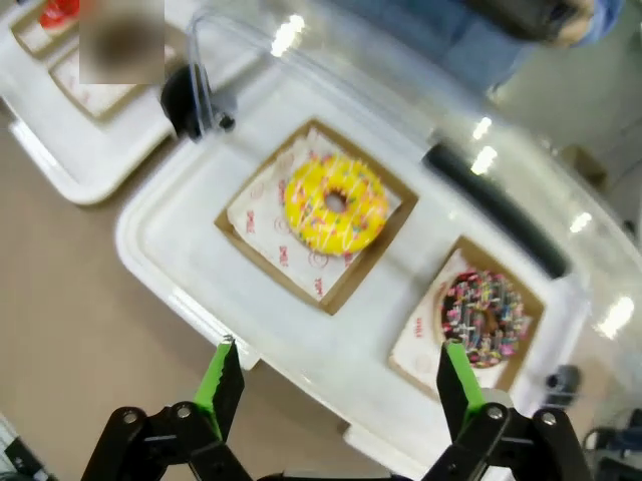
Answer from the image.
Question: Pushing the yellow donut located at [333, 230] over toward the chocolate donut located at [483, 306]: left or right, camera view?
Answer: right

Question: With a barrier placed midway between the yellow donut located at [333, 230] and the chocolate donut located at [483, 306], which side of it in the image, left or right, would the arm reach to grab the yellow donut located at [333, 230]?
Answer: left

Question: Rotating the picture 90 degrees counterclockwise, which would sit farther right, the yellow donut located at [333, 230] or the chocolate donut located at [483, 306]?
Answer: the chocolate donut

